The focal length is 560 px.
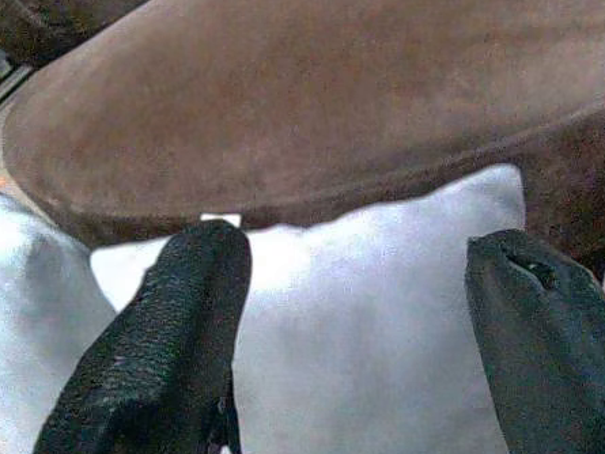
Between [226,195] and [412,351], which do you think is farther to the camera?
[226,195]

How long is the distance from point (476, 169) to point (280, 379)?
0.539ft

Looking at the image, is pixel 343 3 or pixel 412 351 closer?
pixel 412 351

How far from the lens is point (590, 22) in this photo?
1.027ft

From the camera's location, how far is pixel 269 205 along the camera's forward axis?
357mm

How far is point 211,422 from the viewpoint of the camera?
66mm

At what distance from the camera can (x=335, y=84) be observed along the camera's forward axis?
0.349m

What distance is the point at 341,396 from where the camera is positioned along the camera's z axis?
0.286 metres

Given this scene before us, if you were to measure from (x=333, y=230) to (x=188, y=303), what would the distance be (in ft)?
0.757

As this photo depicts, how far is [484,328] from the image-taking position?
9.2cm

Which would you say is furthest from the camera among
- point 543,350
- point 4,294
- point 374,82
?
point 4,294

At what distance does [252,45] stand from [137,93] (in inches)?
3.94

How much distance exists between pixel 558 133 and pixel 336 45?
0.151 meters

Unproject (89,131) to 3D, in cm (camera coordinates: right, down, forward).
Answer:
(-16.9, -7.6, 44.0)

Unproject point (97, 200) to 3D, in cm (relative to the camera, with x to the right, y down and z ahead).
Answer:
(-15.7, -2.0, 42.5)

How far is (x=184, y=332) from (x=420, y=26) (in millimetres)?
329

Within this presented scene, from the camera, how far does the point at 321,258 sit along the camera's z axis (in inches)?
11.31

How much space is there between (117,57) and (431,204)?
33.2cm

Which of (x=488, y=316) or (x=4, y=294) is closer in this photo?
(x=488, y=316)

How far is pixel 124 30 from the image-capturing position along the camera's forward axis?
1.703ft

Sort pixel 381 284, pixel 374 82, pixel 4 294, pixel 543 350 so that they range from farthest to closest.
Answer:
pixel 4 294
pixel 374 82
pixel 381 284
pixel 543 350

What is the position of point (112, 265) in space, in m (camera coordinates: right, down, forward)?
(-0.124, 0.025, 0.364)

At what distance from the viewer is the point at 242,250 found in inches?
3.69
